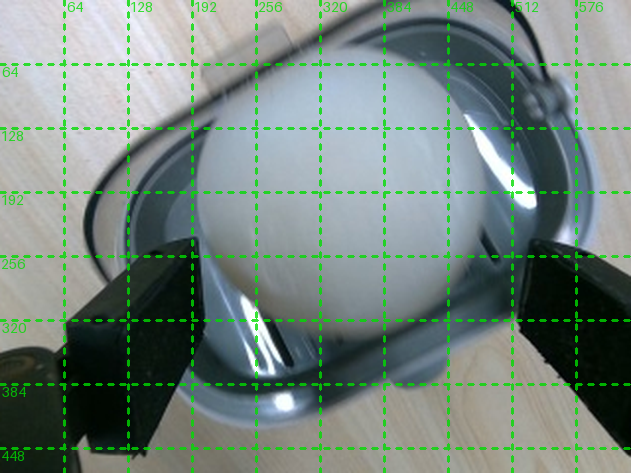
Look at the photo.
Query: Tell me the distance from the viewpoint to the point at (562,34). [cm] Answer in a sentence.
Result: Measured from the camera, the point at (562,34) is 14.5 cm away.
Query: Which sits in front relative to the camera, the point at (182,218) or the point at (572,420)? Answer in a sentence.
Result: Between the point at (182,218) and the point at (572,420), the one closer to the camera is the point at (182,218).
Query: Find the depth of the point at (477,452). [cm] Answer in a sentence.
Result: The point at (477,452) appears at a camera distance of 19.6 cm.
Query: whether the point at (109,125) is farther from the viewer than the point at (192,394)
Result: Yes
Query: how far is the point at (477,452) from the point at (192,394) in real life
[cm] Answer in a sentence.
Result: Between the point at (192,394) and the point at (477,452), the distance is 14.5 cm.
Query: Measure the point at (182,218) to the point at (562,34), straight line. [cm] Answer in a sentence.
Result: The estimated distance from the point at (562,34) to the point at (182,218) is 14.7 cm.
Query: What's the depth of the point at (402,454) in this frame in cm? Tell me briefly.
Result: The depth of the point at (402,454) is 19.4 cm.
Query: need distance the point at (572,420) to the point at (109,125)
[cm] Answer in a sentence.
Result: The vector from the point at (572,420) to the point at (109,125) has a length of 23.0 cm.
